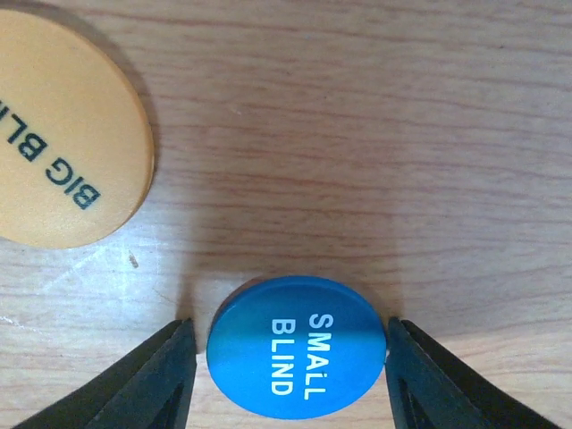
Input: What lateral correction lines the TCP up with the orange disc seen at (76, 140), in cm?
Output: Left 4.5 cm.
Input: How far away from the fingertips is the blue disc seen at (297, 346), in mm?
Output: 4 mm.
